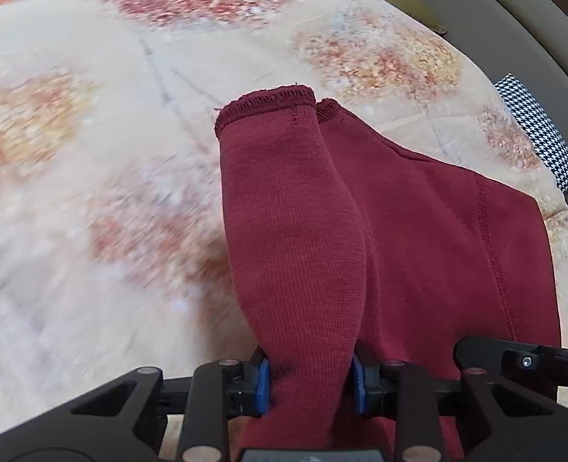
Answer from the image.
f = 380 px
[request] How far is it from the quilt near x=55, y=169 over to the black-and-white checked cushion near x=540, y=134?
[reply] 113.7 centimeters
[request] Let me know the depth of the spot at x=563, y=156.
[reply] 89.4 centimeters
[request] So how far is the spot at x=563, y=156 from the spot at x=150, y=326?
[reply] 118.4 centimeters
[request] Between the spot at x=173, y=138 and the spot at x=371, y=406, what's the distance?
[reply] 28.4 centimeters
[request] Between the spot at x=371, y=406 and the quilt near x=55, y=169, which is further from where the shot was taken?
[reply] The quilt near x=55, y=169
